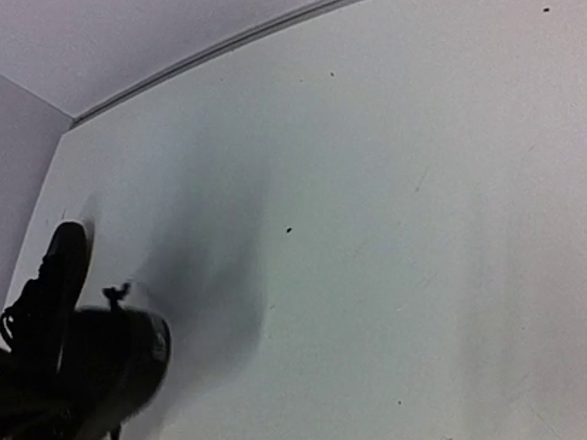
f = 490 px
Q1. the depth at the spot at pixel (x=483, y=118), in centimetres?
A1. ~33.6 centimetres

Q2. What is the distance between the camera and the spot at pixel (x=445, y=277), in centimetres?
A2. ~30.6 centimetres

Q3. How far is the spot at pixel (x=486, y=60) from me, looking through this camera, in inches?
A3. ~14.0 inches

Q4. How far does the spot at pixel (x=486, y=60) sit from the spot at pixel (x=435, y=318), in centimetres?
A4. ~20.8 centimetres

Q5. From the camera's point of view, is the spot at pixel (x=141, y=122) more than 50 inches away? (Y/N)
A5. N

